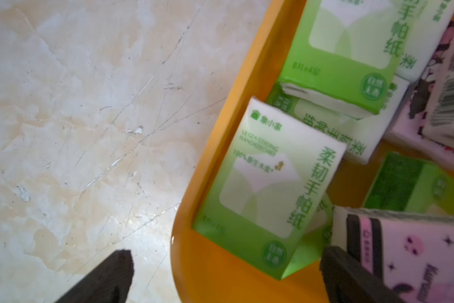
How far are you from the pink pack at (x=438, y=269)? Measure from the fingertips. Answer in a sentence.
The pink pack at (x=438, y=269) is located 9.1 cm from the end effector's fingertips.

